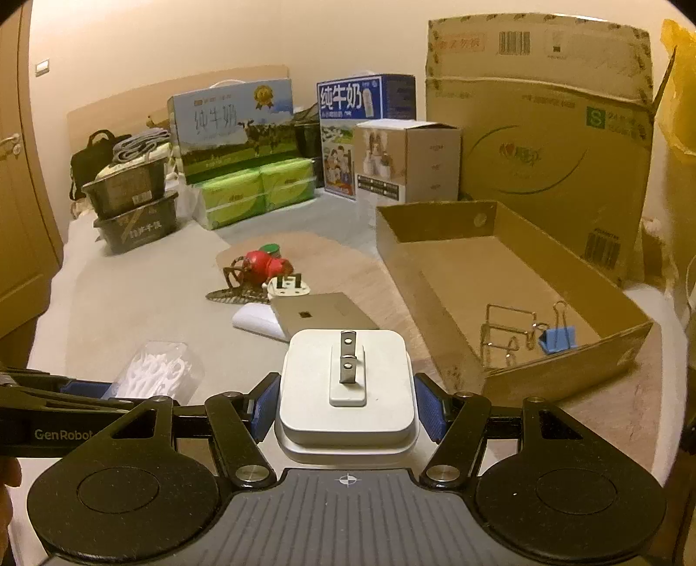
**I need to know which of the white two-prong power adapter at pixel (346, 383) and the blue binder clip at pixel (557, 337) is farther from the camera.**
the blue binder clip

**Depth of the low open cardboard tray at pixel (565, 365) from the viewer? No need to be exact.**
0.21 meters

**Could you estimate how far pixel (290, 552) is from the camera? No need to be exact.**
0.04 meters

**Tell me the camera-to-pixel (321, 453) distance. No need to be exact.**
0.10 meters

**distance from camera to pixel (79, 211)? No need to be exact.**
1.04 meters

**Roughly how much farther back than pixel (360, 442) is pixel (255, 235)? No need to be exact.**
0.47 meters

